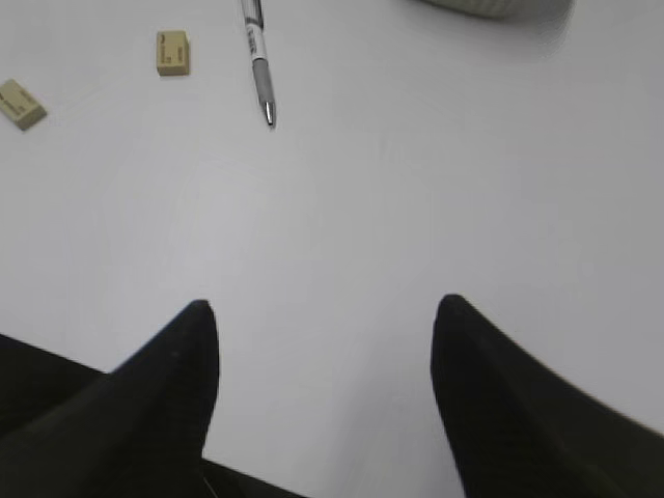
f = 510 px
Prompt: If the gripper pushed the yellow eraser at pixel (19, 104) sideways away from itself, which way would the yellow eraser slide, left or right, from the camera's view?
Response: left

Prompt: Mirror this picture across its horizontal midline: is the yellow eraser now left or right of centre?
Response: left

